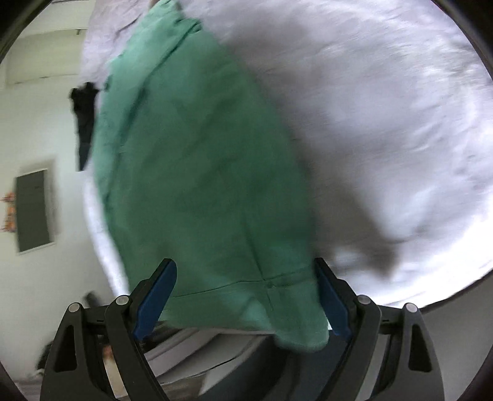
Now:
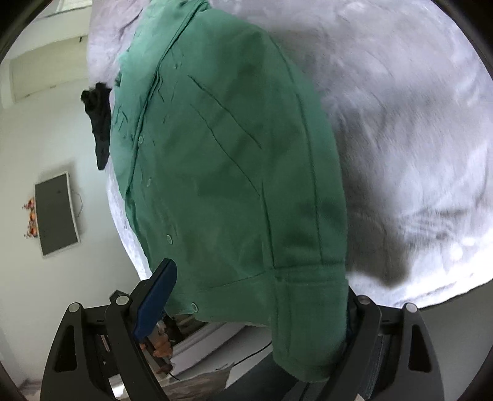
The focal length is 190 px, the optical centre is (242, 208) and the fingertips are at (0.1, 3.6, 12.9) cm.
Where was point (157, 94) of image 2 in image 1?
[143, 107]
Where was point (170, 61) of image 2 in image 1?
[158, 77]
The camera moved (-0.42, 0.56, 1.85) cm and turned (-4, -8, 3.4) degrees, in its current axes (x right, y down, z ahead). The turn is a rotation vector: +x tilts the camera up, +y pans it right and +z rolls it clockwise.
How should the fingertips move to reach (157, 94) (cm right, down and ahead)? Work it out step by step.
Same point in image 1: (143, 107)
Lens distortion: too large to triangulate
Depth by eye: about 21.9 cm
Right of the camera: about -12.3 cm
Down from the camera: about -16.4 cm
Offset = (right, down, depth) - fingertips = (-12.3, -16.4, 21.9) - (0.1, 3.6, 12.9) = (-12.4, -20.0, 9.0) cm
Between the fingers? no
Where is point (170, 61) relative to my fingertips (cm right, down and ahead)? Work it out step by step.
Same point in image 1: (158, 77)
Lens distortion: too large to triangulate
Depth by eye: about 17.4 cm
Right of the camera: about -9.2 cm
Down from the camera: about -18.6 cm
Offset = (right, down, depth) - fingertips = (-9.2, -18.6, 17.4) - (0.1, 3.6, 12.9) = (-9.3, -22.2, 4.5) cm
Between the fingers? no
